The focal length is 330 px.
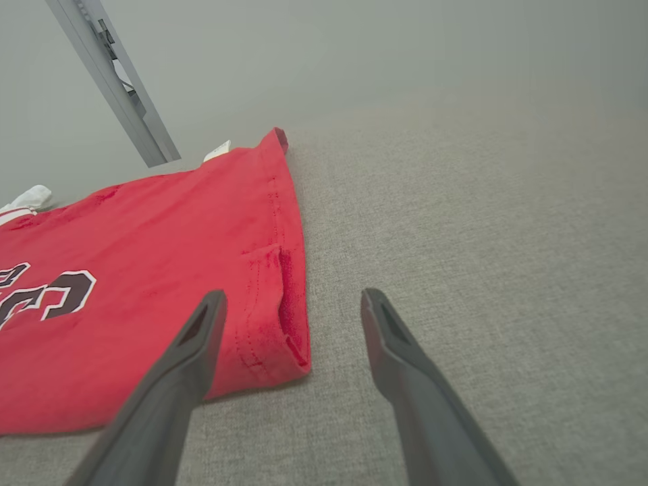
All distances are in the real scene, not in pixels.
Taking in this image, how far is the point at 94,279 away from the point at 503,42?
67.3 centimetres

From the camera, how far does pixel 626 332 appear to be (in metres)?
0.12

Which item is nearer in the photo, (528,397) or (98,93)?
(528,397)

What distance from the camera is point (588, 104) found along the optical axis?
251 millimetres

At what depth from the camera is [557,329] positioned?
0.13 meters

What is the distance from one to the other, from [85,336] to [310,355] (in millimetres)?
121

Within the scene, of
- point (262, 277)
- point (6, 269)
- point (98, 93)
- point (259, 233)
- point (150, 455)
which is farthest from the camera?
point (98, 93)

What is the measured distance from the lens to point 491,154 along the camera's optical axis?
0.22 meters

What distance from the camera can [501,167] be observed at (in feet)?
0.69

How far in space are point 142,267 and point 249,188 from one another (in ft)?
0.29

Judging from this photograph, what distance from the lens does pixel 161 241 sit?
215 millimetres

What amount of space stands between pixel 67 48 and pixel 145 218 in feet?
1.56

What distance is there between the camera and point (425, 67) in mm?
592

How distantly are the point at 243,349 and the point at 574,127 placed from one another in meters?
0.25

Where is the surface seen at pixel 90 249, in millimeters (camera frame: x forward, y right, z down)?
(226, -170, 4)

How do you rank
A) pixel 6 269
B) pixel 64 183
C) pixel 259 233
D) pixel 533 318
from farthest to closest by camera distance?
pixel 64 183, pixel 6 269, pixel 259 233, pixel 533 318

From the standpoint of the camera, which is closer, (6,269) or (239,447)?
(239,447)

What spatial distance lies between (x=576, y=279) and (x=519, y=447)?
0.254ft

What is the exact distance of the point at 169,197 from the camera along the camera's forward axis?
0.26 m

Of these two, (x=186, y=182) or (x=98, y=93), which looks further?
(x=98, y=93)

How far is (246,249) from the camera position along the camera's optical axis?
0.18m

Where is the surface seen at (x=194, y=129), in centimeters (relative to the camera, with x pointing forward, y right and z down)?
(61.4, -24.0, -21.1)

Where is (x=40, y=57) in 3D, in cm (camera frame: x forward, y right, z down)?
(50.1, -45.4, -30.2)
